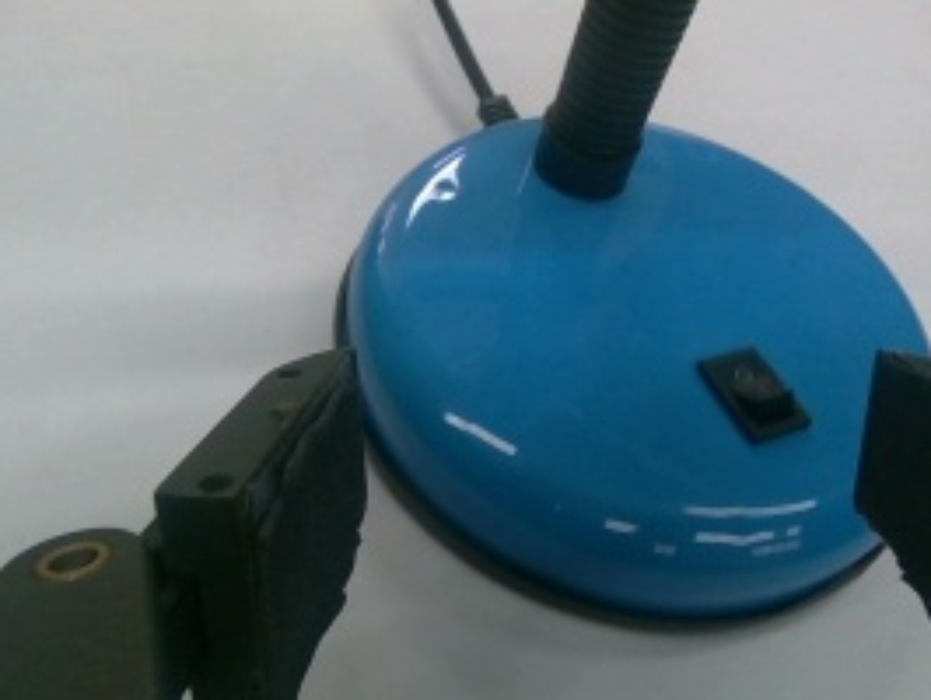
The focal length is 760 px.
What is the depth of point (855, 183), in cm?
25.8
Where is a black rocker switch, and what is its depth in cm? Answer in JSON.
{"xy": [754, 390], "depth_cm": 15.0}
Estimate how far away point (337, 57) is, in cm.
24.8
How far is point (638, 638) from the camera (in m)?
0.143
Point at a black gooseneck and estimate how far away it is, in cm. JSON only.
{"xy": [617, 75], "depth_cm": 16.3}
